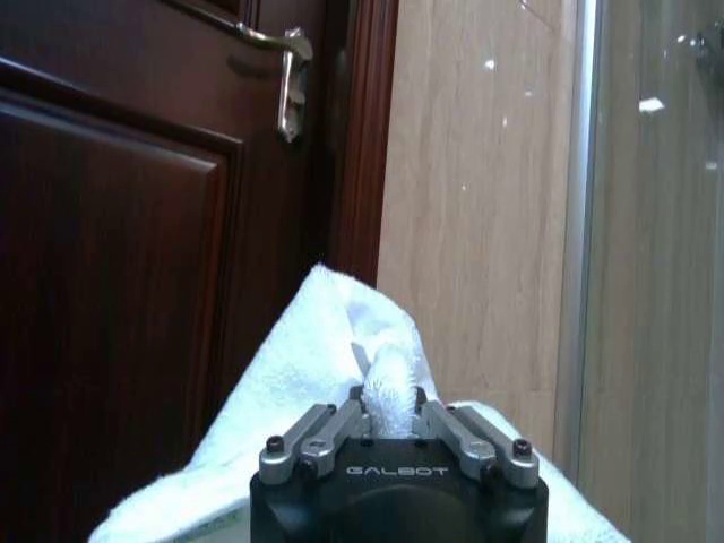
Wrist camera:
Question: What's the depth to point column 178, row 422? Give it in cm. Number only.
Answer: 54.4

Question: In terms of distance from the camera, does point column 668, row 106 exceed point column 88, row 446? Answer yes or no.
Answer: Yes

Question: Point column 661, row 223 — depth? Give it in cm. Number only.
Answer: 107.3

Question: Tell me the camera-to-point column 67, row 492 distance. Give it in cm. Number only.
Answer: 48.4

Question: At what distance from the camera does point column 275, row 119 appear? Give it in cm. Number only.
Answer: 60.6

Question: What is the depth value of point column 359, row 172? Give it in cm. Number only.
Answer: 55.1

